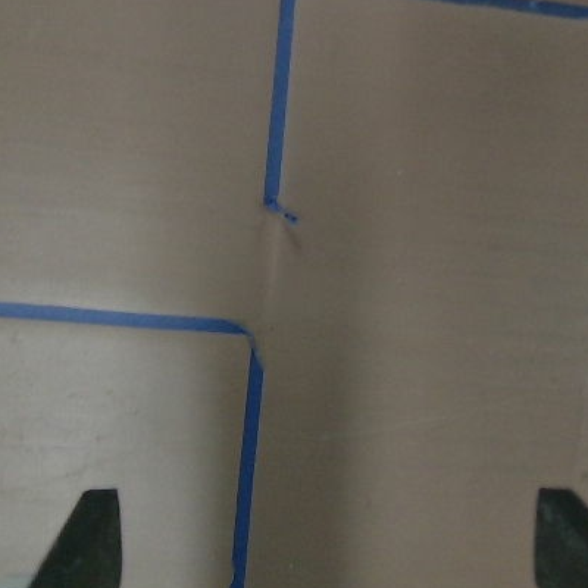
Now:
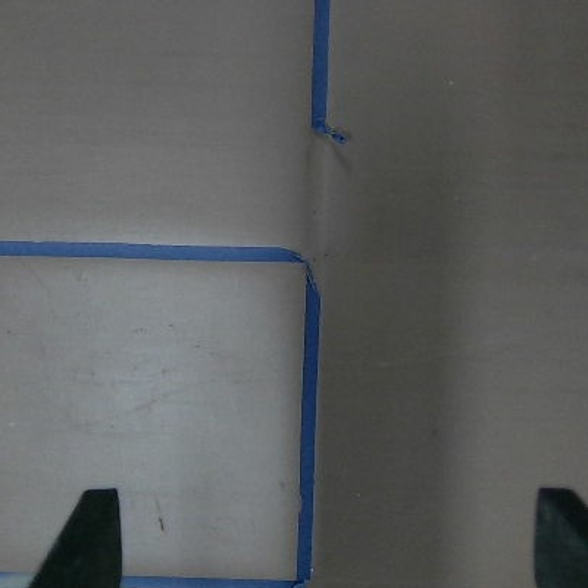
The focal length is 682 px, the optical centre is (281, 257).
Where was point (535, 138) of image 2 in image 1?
[477, 228]
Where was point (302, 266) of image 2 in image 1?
[246, 339]
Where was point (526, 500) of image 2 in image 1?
[454, 570]
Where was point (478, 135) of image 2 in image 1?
[424, 221]
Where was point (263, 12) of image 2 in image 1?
[224, 85]
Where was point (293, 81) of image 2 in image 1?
[249, 155]
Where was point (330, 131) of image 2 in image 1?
[281, 210]
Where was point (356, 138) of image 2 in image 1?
[307, 216]
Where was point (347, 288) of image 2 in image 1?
[289, 362]
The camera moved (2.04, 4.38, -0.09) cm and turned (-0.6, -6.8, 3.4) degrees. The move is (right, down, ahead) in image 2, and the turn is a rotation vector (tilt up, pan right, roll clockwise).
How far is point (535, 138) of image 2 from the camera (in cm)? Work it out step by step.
Same point in image 1: (477, 228)
Lens distortion: small
Corrected for the turn = (477, 228) rotated by (0.6, 6.8, -3.4) degrees = (566, 205)
Parallax in y = 205 − 138 = 67 px
Pixels from centre = 205 − 257 = -52 px
Depth = (focal length × move down − pixels from centre × move ahead) ÷ parallax = (682 × 4.38 − (-52) × (-0.09)) ÷ 67 = (2987.16 − 4.68) ÷ 67 = 2982.48 ÷ 67 = 44.5 cm
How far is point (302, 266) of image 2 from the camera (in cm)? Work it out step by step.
Same point in image 1: (246, 339)
Lens distortion: small
Corrected for the turn = (246, 339) rotated by (0.6, 6.8, -3.4) degrees = (332, 331)
Parallax in y = 331 − 266 = 65 px
Pixels from centre = 331 − 257 = 74 px
Depth = (focal length × move down − pixels from centre × move ahead) ÷ parallax = (682 × 4.38 − 74 × (-0.09)) ÷ 65 = (2987.16 − (-6.66)) ÷ 65 = 2993.82 ÷ 65 = 46.1 cm
